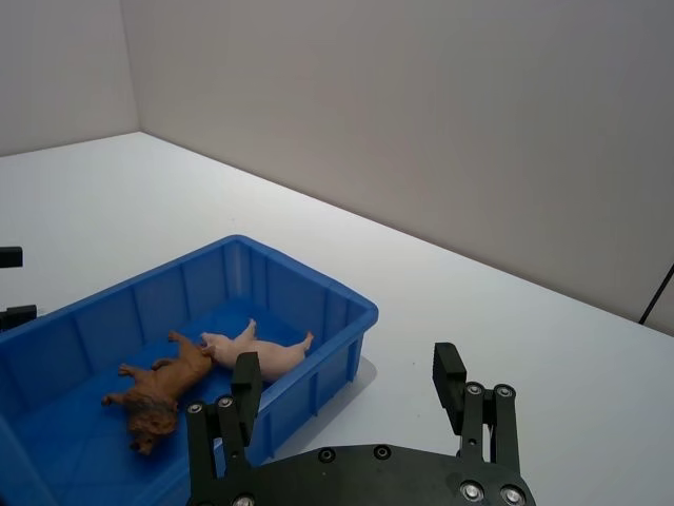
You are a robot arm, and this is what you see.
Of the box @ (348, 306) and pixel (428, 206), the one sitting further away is pixel (428, 206).
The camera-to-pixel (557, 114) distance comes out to 43.3 cm.
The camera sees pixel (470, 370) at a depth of 38.5 cm.
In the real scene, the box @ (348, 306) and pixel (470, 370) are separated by 13.6 cm, point to point.
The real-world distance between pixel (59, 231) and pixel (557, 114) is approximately 62.5 cm.
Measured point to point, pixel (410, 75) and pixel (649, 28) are 23.7 cm apart.
